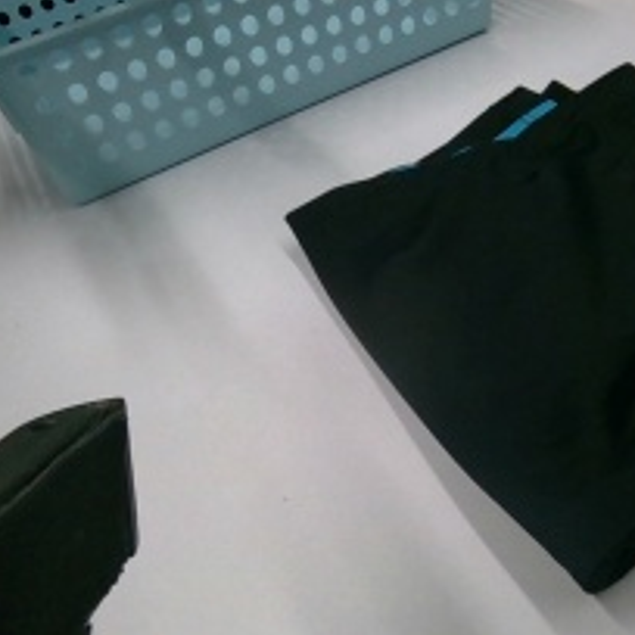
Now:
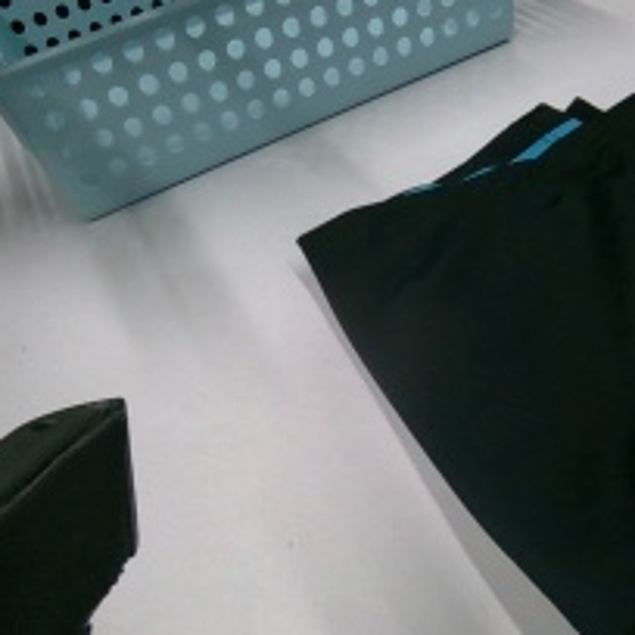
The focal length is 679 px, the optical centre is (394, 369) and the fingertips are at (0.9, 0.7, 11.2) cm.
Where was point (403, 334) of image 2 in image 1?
[389, 302]
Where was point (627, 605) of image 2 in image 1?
[600, 532]
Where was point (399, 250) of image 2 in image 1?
[385, 225]
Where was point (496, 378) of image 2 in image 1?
[479, 339]
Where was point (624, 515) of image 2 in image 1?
[599, 453]
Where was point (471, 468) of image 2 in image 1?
[456, 419]
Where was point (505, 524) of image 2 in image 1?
[487, 468]
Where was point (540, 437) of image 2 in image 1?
[521, 389]
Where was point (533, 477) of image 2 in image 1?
[514, 424]
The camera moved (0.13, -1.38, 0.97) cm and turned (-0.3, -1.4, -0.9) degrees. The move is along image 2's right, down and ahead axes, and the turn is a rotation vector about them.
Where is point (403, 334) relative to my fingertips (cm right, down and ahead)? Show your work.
In image 1: (389, 302)
Lens distortion: small
With the camera's turn undone = (389, 302) rotated by (0.3, 1.4, 0.9) degrees = (407, 298)
Shift in y = 298 - 334 = -36 px
Pixels from centre = 298 - 369 = -71 px
Depth = (focal length · move down - pixels from centre · move ahead) / shift = (679 · (-1.38) - (-71) · 0.97) / (-36) = (-937.02 - (-68.87)) / (-36) = -868.15 / (-36) = 24.1 cm
Right of the camera = (x - centre x) · depth / focal length = (403 - 394) · 24.1 / 679 = 0.3 cm
Down from the camera = (y - centre y) · depth / focal length = (334 - 369) · 24.1 / 679 = -1.2 cm
From the fingertips = (right, down, depth) - fingertips = (0.3, -1.2, 24.1) - (0.9, 0.7, 11.2) = (-0.6, -1.9, 12.9) cm
Between the fingers? no
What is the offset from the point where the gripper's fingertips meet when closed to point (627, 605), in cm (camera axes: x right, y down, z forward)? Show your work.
In image 1: (600, 532)
Lens distortion: small
With the camera's turn undone = (600, 532) rotated by (0.3, 1.4, 0.9) degrees = (615, 533)
Shift in y = 533 - 605 = -72 px
Pixels from centre = 533 - 369 = 164 px
Depth = (focal length · move down - pixels from centre · move ahead) / shift = (679 · (-1.38) - 164 · 0.97) / (-72) = (-937.02 - 159.08) / (-72) = -1096.1 / (-72) = 15.2 cm
Right of the camera = (x - centre x) · depth / focal length = (627 - 394) · 15.2 / 679 = 5.2 cm
Down from the camera = (y - centre y) · depth / focal length = (605 - 369) · 15.2 / 679 = 5.3 cm
From the fingertips = (right, down, depth) - fingertips = (5.2, 5.3, 15.2) - (0.9, 0.7, 11.2) = (4.3, 4.6, 4.0) cm
Between the fingers? no
